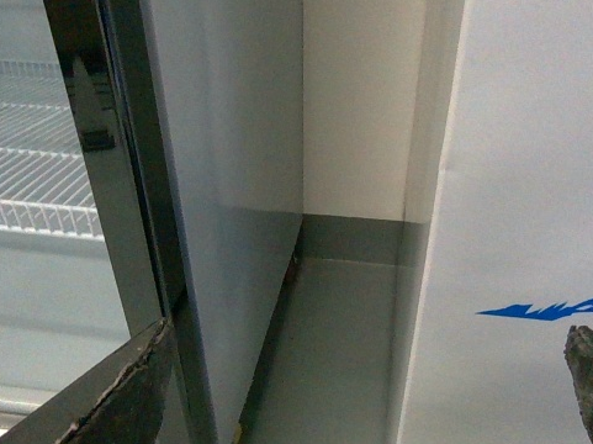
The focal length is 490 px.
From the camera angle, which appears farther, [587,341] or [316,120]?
[316,120]

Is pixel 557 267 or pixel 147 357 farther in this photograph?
pixel 557 267

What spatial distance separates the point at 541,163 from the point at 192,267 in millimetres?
269

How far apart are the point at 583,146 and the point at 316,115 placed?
55.6 cm

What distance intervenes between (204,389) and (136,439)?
413mm

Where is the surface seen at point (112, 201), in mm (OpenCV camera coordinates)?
(-121, -13, 332)

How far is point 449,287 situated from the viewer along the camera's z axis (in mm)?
299

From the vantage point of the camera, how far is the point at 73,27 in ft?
0.90

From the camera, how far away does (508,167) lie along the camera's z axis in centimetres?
25.3

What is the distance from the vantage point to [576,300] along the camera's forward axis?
0.29 m

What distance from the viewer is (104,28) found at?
274mm

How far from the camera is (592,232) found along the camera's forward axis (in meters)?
0.26

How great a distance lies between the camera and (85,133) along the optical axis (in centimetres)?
30.8

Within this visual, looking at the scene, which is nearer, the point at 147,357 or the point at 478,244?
the point at 147,357

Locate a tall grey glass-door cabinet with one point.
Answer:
[118,180]

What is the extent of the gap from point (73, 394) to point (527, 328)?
11.55 inches

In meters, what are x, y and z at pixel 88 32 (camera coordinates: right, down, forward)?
(-0.112, -0.102, 0.274)

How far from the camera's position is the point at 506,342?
0.31 metres
